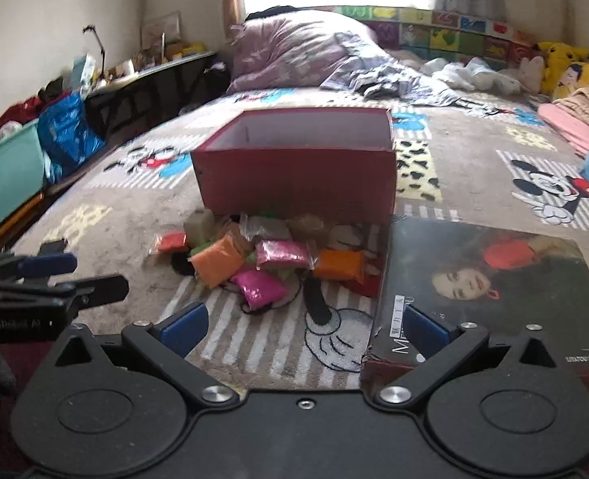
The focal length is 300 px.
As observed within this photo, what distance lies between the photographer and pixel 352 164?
345 millimetres

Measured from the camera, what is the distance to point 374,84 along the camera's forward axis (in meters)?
0.986

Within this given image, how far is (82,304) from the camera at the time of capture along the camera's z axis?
0.453 ft

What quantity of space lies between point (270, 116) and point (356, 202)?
0.270m

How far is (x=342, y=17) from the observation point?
1.247m

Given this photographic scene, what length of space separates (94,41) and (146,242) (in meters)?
1.828

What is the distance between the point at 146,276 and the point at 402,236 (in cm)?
32.0

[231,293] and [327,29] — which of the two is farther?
[327,29]

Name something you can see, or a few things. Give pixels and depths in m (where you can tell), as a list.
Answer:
- dark printed box lid (495, 291): 0.247 m
- desk (152, 81)
- open red box (301, 178): 0.373 m

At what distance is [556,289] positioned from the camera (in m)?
0.229

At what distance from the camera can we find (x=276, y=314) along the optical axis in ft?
0.981

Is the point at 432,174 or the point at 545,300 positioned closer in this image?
the point at 545,300

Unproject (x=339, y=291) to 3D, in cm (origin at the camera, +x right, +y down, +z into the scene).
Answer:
(4.8, 5.4, 31.3)

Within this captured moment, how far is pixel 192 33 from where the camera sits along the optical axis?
1.664 m

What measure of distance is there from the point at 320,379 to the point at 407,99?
0.980m

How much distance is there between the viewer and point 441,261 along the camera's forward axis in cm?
28.8

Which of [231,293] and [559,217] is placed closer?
[231,293]

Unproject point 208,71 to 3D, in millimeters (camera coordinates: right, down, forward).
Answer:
(-534, -1017, 1576)
